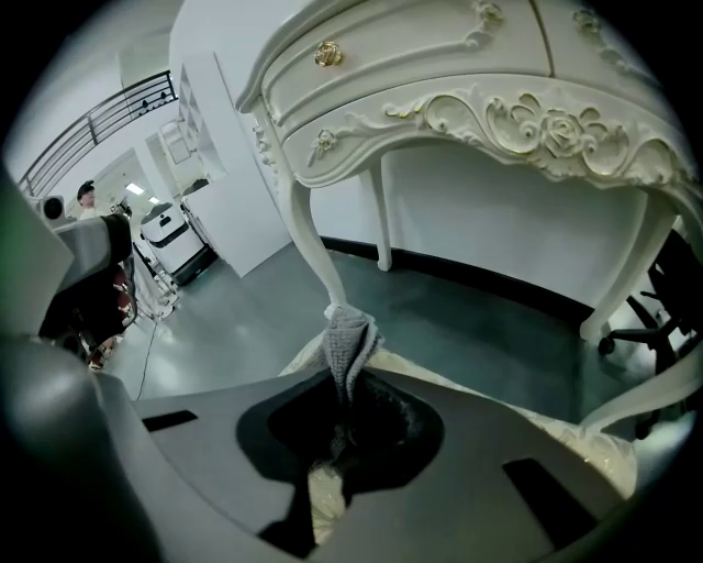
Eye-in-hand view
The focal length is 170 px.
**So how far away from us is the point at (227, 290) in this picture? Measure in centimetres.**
118.9

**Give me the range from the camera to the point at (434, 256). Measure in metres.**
0.674

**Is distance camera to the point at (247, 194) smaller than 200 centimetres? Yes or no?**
yes

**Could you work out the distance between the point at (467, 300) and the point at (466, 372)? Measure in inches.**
11.3

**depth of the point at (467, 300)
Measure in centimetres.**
59.2

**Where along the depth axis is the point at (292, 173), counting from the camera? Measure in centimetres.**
29.8

